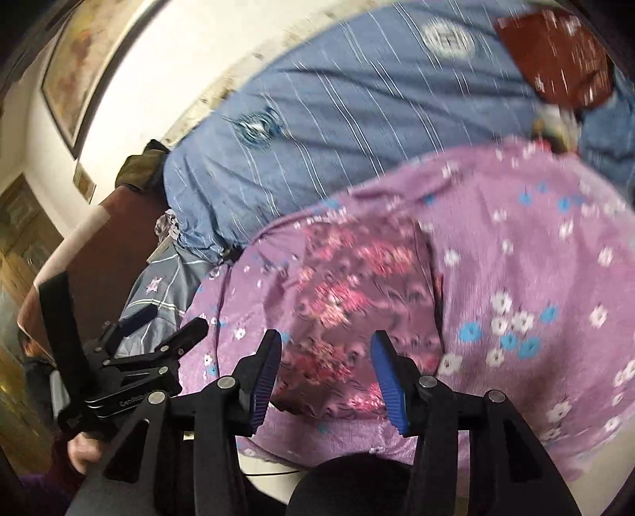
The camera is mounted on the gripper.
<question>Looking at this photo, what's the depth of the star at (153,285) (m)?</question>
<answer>That's 0.67 meters.</answer>
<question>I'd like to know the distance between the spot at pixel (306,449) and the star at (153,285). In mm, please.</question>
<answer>706 millimeters or so.</answer>
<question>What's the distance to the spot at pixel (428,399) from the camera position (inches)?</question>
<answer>Roughly 3 inches.</answer>
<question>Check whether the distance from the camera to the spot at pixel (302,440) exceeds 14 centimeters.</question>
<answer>yes</answer>
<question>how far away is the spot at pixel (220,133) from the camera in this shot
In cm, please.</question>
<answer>I'd estimate 60 centimeters.</answer>
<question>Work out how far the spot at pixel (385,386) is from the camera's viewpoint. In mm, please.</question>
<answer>Roughly 89 millimeters from the viewpoint.</answer>
